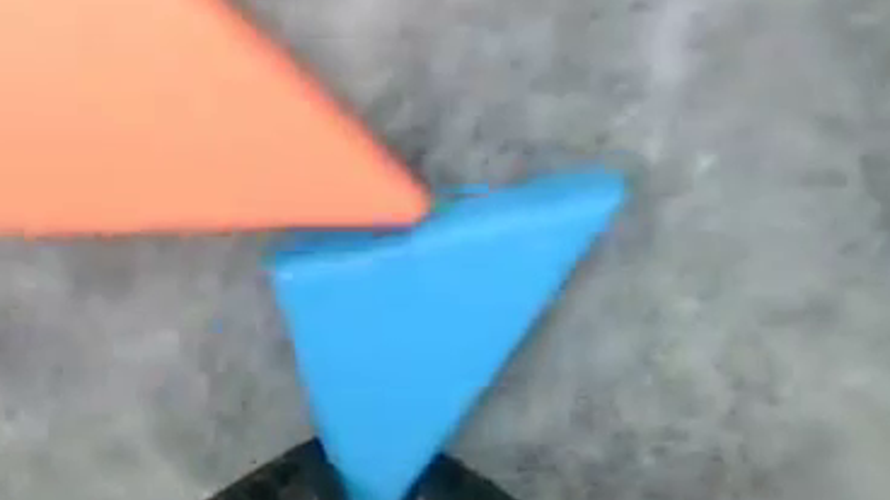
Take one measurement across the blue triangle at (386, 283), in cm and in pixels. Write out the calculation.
Real size ≈ 2.3 cm
Opposite edges: (319, 234), (500, 368)
Size in pixels = √((500 − 319)² + (368 − 234)²) = 225 px
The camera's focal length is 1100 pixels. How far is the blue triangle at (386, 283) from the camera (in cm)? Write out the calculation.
Distance from the camera = focal length × real size ÷ size in pixels = 1100 × 2.3 ÷ 225 = 11.2 cm
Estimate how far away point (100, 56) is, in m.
0.10
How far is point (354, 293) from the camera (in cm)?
10.6
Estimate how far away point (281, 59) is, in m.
0.10
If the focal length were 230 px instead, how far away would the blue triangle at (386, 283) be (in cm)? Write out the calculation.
Distance from the camera = focal length × real size ÷ size in pixels = 230 × 2.3 ÷ 225 = 2.4 cm
